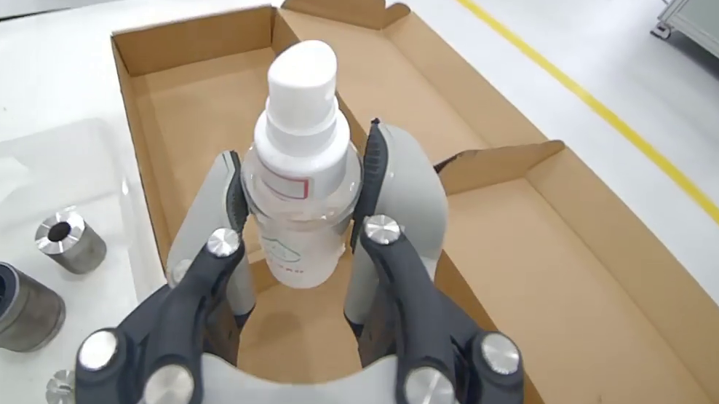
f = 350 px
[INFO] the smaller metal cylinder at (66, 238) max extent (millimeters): 58
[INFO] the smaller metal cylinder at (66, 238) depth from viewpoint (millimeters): 275
